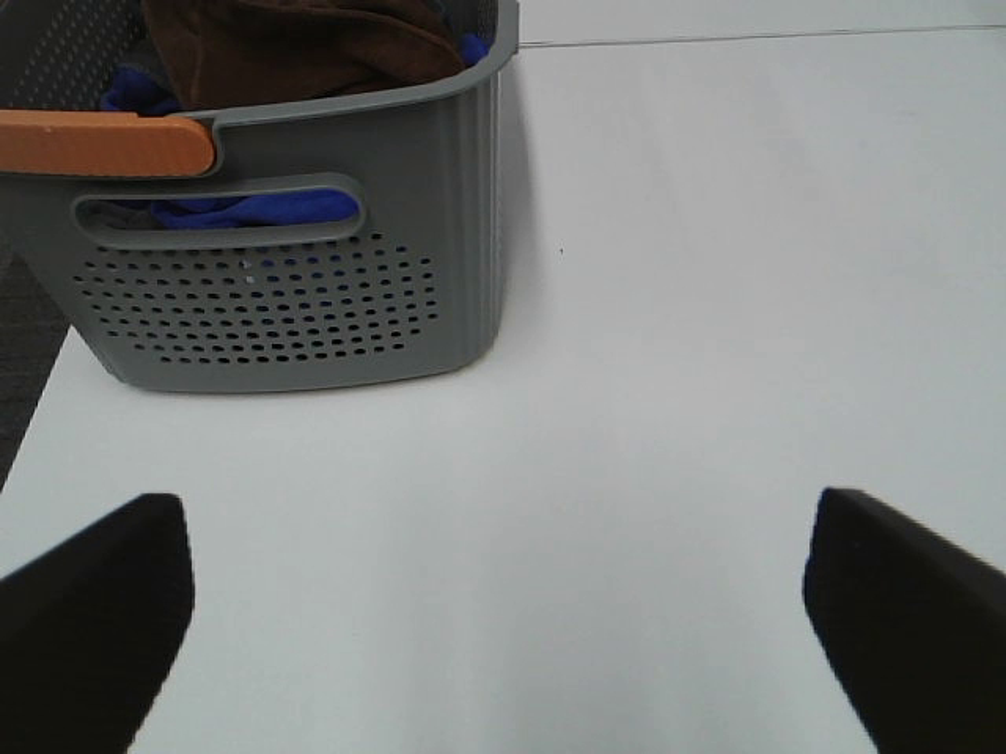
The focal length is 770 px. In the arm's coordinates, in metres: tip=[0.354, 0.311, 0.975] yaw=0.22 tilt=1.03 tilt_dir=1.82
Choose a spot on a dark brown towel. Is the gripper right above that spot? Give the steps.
Dark brown towel: at (299, 43)
Where the gripper would land: below the picture
Error right in the picture ≈ -0.129 m
Error up in the picture ≈ 0.397 m
Picture right, in the arm's axes = (cos(yaw), sin(yaw)) = (cos(0.22), sin(0.22)) = (0.976, 0.218)
Picture up, in the arm's axes = (-sin(yaw), cos(yaw)) = (-0.218, 0.976)
Move = error right × picture right + error up × picture up = -0.129 × (0.976, 0.218) + 0.397 × (-0.218, 0.976) = (-0.212, 0.359) m
Target = tip + move = (0.354, 0.311) + (-0.212, 0.359) = (0.142, 0.670) m
Distance to move = √((-0.212)² + 0.359²) = 0.417 m
Lined up (within 0.02 m)? 0.417 ≥ 0.02, so no
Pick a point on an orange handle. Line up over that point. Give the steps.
Orange handle: at (101, 143)
Where the gripper would land: below the picture
Error right in the picture ≈ -0.156 m
Error up in the picture ≈ 0.199 m
Picture right, in the arm's axes = (cos(yaw), sin(yaw)) = (cos(0.22), sin(0.22)) = (0.976, 0.218)
Picture up, in the arm's axes = (-sin(yaw), cos(yaw)) = (-0.218, 0.976)
Move = error right × picture right + error up × picture up = -0.156 × (0.976, 0.218) + 0.199 × (-0.218, 0.976) = (-0.196, 0.160) m
Target = tip + move = (0.354, 0.311) + (-0.196, 0.160) = (0.158, 0.471) m
Distance to move = √((-0.196)² + 0.160²) = 0.253 m
Lined up already (within 0.02 m)? 0.253 ≥ 0.02, so no
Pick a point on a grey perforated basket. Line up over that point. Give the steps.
Grey perforated basket: at (315, 299)
Where the gripper would land: below the picture
Error right in the picture ≈ -0.097 m
Error up in the picture ≈ 0.207 m
Picture right, in the arm's axes = (cos(yaw), sin(yaw)) = (cos(0.22), sin(0.22)) = (0.976, 0.218)
Picture up, in the arm's axes = (-sin(yaw), cos(yaw)) = (-0.218, 0.976)
Move = error right × picture right + error up × picture up = -0.097 × (0.976, 0.218) + 0.207 × (-0.218, 0.976) = (-0.140, 0.181) m
Target = tip + move = (0.354, 0.311) + (-0.140, 0.181) = (0.214, 0.492) m
Distance to move = √((-0.140)² + 0.181²) = 0.229 m
Lined up already (within 0.02 m)? 0.229 ≥ 0.02, so no
